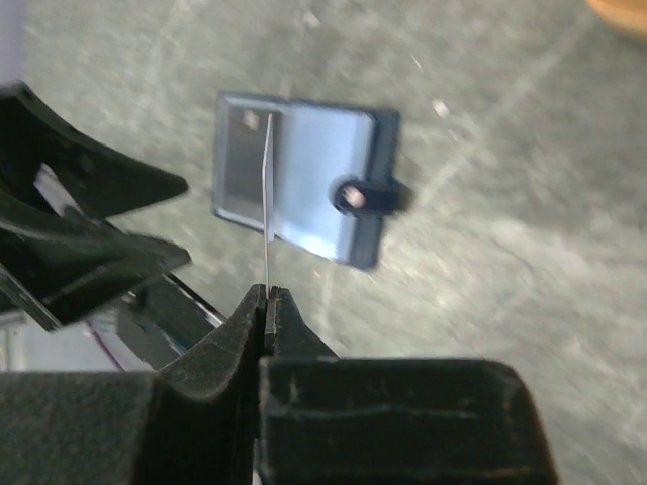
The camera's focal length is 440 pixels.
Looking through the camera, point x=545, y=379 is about 0.24 metres away.
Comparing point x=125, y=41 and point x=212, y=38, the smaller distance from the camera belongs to point x=212, y=38.
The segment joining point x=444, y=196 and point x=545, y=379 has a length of 0.11 metres.
